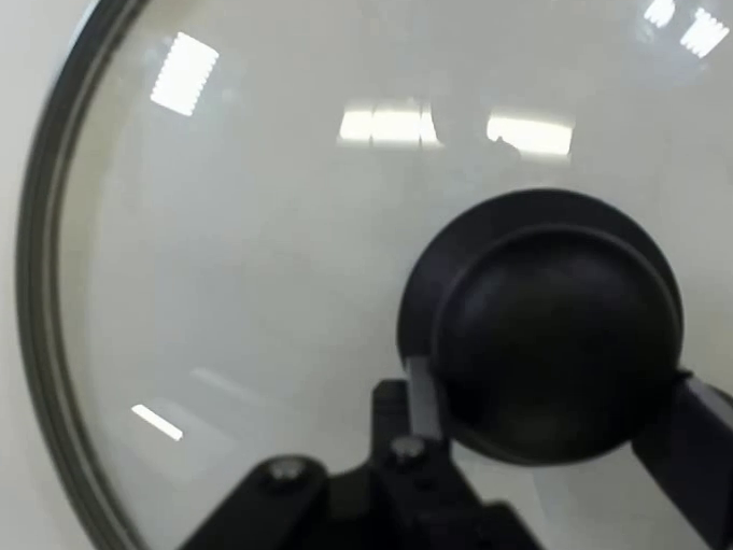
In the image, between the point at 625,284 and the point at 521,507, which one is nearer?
the point at 625,284

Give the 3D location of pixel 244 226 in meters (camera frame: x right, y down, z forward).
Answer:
(-0.031, -0.012, 0.204)

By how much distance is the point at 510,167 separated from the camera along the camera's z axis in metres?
0.20

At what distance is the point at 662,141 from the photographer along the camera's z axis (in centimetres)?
19.4

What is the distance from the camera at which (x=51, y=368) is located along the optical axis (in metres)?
0.21

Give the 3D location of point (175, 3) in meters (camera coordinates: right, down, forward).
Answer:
(-0.046, -0.066, 0.199)

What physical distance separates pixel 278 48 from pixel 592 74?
0.08m

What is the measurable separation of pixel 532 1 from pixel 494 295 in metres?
0.09

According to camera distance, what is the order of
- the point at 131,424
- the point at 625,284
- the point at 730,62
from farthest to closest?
the point at 131,424 → the point at 730,62 → the point at 625,284

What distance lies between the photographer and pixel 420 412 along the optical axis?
0.456 feet

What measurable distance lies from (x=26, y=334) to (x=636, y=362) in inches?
5.97

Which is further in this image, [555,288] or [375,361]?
[375,361]

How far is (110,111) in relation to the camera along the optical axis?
0.20 meters

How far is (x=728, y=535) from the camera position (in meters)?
0.13

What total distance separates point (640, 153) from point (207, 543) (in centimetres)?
14.5

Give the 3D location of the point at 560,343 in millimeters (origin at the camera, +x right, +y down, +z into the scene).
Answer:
(37, 13, 147)

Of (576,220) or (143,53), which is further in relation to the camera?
(143,53)

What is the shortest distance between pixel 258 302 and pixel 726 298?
119 mm

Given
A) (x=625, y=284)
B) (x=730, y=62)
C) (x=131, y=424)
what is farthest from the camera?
(x=131, y=424)

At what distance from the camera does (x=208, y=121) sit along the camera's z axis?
0.662ft

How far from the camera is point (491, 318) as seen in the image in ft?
0.48

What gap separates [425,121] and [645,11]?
5.9cm

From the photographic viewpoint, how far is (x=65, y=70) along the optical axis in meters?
0.20
